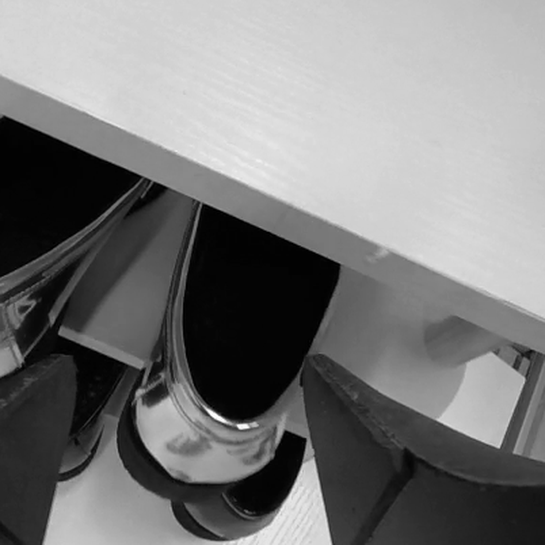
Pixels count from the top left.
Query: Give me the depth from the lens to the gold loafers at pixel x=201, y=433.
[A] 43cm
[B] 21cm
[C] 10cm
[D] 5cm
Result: [B] 21cm
